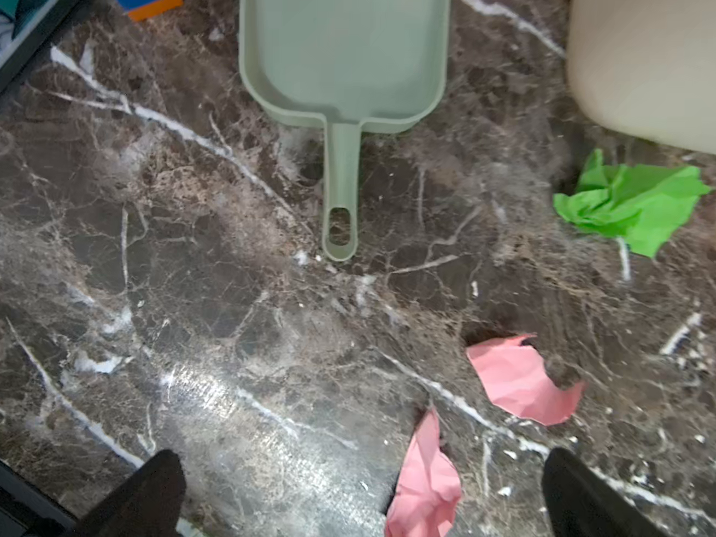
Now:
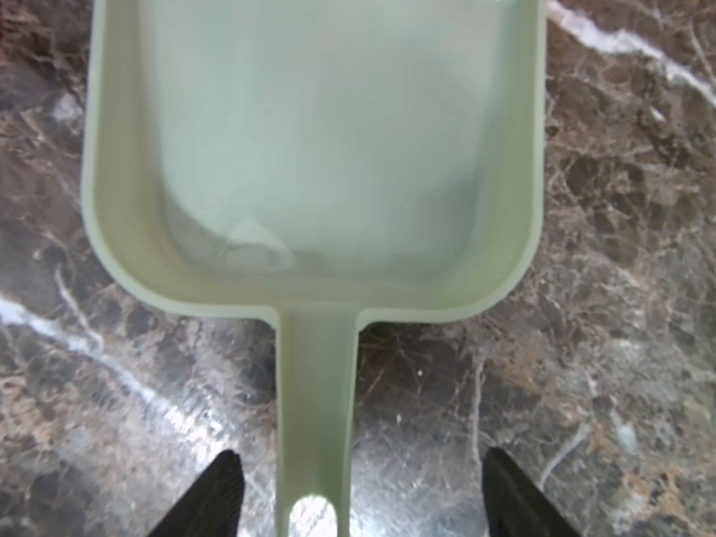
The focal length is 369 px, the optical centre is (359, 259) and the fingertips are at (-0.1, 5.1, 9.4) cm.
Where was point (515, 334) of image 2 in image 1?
[441, 157]
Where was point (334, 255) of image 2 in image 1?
[344, 108]
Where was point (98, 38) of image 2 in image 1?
out of view
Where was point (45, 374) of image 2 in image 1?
[203, 165]
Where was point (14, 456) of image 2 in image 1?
[187, 206]
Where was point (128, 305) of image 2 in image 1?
[244, 133]
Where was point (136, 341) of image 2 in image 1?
[248, 151]
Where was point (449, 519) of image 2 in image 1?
[407, 252]
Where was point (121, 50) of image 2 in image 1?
[247, 4]
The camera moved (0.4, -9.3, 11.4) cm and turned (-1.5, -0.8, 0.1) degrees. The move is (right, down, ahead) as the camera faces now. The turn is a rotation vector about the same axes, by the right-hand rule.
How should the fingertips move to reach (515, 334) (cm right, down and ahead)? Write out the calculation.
Same point in image 1: (441, 157)
Lens distortion: small, but non-square pixels can throw off triangulation
Depth by eye ≈ 12.6 cm
Right of the camera ≈ 5.4 cm
Down from the camera ≈ 2.4 cm
From the fingertips = (right, down, depth) - fingertips = (5.4, 2.4, 12.6) - (-0.1, 5.1, 9.4) = (5.5, -2.7, 3.2) cm
If I closed now, would that point be between the fingertips? no
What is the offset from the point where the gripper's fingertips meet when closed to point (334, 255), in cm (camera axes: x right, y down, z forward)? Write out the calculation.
Same point in image 1: (344, 108)
Lens distortion: small, but non-square pixels can throw off triangulation
Depth by eye ≈ 12.0 cm
Right of the camera = (x - centre x) * depth / focal length = (334 - 359) * 12.0 / 369 = -0.8 cm
Down from the camera = (y - centre y) * depth / focal length = (255 - 259) * 12.0 / 369 = -0.1 cm
From the fingertips = (right, down, depth) - fingertips = (-0.8, -0.1, 12.0) - (-0.1, 5.1, 9.4) = (-0.7, -5.2, 2.6) cm
If I closed now, would that point be between the fingertips? no
